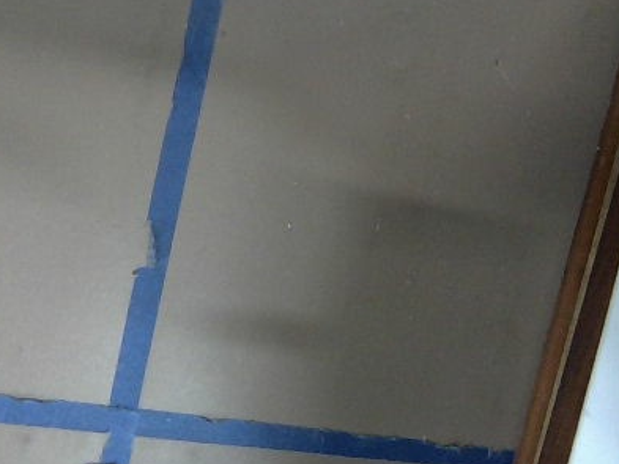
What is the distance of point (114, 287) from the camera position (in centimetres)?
24.6

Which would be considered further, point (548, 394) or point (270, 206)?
point (548, 394)

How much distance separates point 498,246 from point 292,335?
0.088m

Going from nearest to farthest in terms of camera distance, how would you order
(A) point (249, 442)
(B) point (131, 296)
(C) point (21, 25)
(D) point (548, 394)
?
(C) point (21, 25), (B) point (131, 296), (A) point (249, 442), (D) point (548, 394)

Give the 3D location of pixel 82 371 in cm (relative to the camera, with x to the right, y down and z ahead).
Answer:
(-7.7, 4.8, 24.8)

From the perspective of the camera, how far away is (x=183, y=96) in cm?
24.0

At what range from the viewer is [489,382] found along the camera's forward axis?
29.7cm

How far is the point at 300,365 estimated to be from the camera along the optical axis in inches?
10.69

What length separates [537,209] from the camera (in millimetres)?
289

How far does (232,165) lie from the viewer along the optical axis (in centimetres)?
25.0

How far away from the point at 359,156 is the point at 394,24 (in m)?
0.048

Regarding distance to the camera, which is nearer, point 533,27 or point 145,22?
point 145,22

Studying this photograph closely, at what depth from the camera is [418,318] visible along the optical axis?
0.282m

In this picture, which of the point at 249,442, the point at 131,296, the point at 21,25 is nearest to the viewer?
the point at 21,25

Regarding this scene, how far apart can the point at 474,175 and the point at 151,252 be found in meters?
0.124

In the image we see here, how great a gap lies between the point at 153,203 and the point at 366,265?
0.081m

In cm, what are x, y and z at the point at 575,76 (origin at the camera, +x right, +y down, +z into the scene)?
(10.3, -6.0, 28.2)

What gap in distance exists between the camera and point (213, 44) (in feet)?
0.787

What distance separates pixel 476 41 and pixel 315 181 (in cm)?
7.9

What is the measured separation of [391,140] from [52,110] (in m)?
0.118

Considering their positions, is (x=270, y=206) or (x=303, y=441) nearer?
(x=270, y=206)

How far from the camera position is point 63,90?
0.751ft

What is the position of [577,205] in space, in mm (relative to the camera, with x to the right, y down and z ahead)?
(107, -11, 294)
